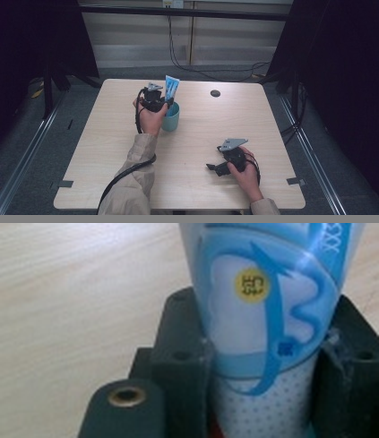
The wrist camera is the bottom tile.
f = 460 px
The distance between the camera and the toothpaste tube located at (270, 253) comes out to 0.075 meters.
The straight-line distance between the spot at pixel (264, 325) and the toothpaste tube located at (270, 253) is 0.013 meters.
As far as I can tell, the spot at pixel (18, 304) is 0.249 meters from the camera.
